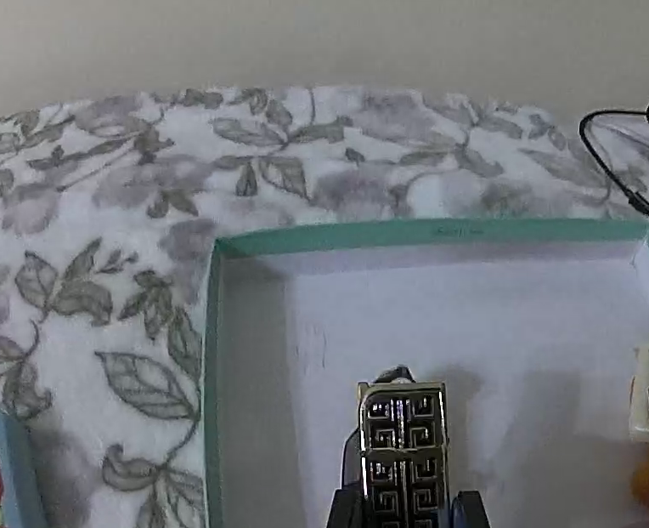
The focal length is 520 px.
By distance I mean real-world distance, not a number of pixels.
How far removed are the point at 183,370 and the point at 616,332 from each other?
0.678 feet

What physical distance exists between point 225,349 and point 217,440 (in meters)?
0.05

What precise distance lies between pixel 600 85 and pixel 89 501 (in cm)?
46.8

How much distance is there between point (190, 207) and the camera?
28.5 cm

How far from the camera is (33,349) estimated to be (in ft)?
0.75

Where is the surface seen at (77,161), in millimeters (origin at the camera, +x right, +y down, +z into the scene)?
(-170, -76, 329)

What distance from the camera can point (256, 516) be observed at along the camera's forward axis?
174 millimetres

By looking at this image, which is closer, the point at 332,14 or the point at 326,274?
the point at 326,274

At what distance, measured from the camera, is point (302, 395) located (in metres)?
0.21

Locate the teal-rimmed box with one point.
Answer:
(429, 232)

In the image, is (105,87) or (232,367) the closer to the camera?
(232,367)

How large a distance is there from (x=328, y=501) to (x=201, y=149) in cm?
23.5

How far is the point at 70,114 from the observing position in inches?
14.68

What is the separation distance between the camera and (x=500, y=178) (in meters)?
0.31

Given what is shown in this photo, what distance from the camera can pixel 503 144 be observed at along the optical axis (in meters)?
0.34

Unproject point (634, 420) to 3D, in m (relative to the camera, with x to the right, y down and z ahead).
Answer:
(0.081, 0.038, 0.114)

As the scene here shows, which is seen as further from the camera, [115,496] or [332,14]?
[332,14]

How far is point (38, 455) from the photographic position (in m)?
0.19
